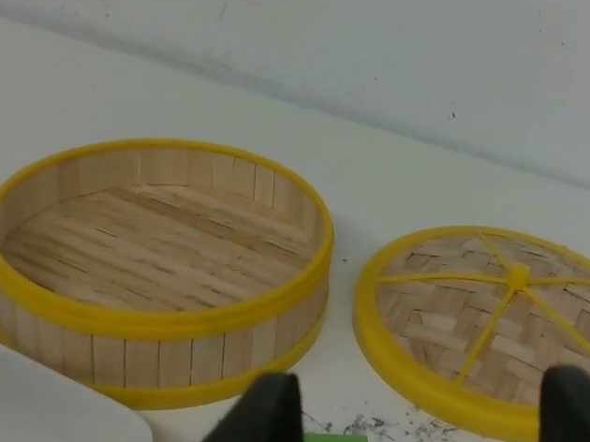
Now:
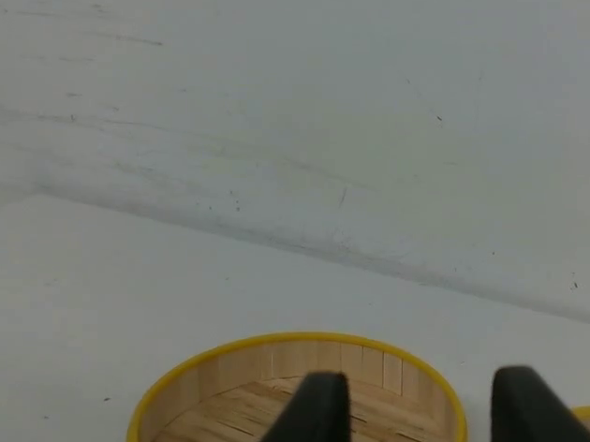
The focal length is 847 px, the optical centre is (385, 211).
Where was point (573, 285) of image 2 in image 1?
[450, 114]
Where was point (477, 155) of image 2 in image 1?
out of view
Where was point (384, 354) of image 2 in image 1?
[256, 165]
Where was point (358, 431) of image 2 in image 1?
[225, 237]
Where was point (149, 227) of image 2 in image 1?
[9, 28]
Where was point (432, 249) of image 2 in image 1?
[313, 71]
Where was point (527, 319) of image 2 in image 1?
[403, 146]
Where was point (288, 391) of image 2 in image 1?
[155, 197]
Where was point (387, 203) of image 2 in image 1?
[269, 20]
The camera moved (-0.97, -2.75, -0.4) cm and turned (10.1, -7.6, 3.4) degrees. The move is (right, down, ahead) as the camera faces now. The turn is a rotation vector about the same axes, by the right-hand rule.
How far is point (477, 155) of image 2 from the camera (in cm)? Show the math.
In image 1: out of view, so can't triangulate
Depth ≈ 82.8 cm
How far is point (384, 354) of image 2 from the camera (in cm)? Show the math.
In image 1: (256, 165)
Lens distortion: small
With the camera's turn undone = (256, 165) rotated by (-10.1, 7.6, -3.4) degrees = (371, 319)
Parallax in y = 319 - 354 = -35 px
Pixels from centre = 319 - 211 = 108 px
Depth = (focal length · move down - pixels from centre · move ahead) / parallax = (847 · (-2.75) - 108 · (-0.4)) / (-35) = (-2329.25 - (-43.2)) / (-35) = -2286.05 / (-35) = 65.3 cm
